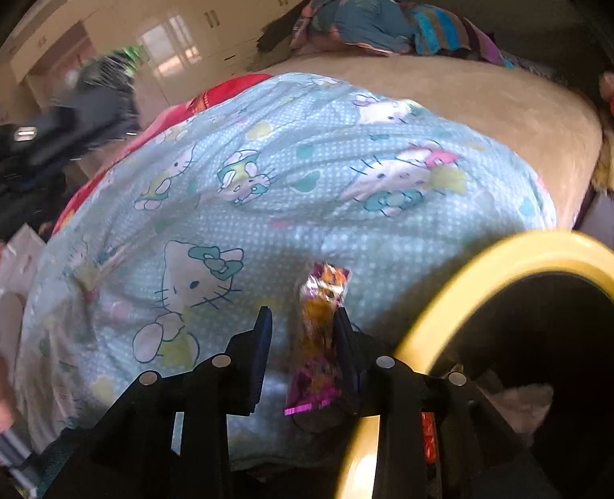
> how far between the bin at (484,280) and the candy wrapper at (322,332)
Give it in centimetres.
8.9
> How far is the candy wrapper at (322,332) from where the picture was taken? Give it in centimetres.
11.2
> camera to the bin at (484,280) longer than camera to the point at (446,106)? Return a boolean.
False
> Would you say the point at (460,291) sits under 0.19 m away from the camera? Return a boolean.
True
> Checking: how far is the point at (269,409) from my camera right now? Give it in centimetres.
11.6
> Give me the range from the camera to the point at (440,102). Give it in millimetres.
320
